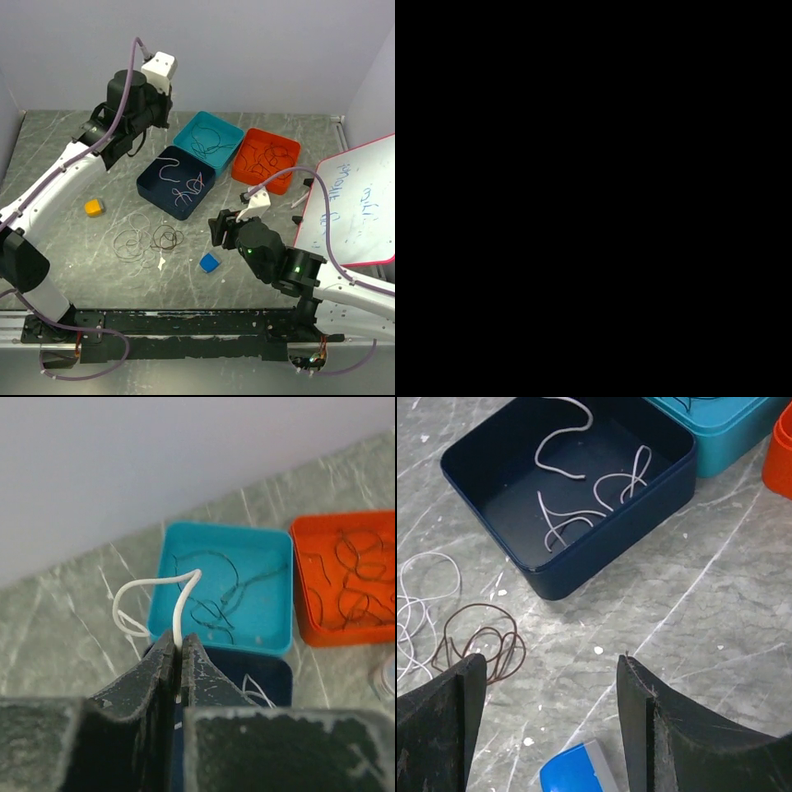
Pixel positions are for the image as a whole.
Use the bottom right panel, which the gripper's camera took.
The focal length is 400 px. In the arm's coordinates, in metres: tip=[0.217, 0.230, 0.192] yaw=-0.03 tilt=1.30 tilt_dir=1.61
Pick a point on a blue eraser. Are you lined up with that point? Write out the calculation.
Blue eraser: pixel (580, 789)
Where the gripper would land if lowered straight down: (618, 734)
Offset right in the picture ≈ -0.026 m
Offset up in the picture ≈ -0.040 m
Picture right, in the arm's axes = (cos(yaw), sin(yaw)) = (cos(-0.03), sin(-0.03)) = (1.000, -0.030)
Picture up, in the arm's axes = (-sin(yaw), cos(yaw)) = (0.030, 1.000)
Move = offset right * picture right + offset up * picture up = -0.026 * (1.000, -0.030) + (-0.040) * (0.030, 1.000) = (-0.027, -0.039) m
New position = tip + move = (0.217, 0.230) + (-0.027, -0.039) = (0.190, 0.191) m
Distance to move = sqrt((-0.027)^2 + (-0.039)^2) = 0.047 m
Lined up (within 0.02 m)? 0.047 >= 0.02, so no
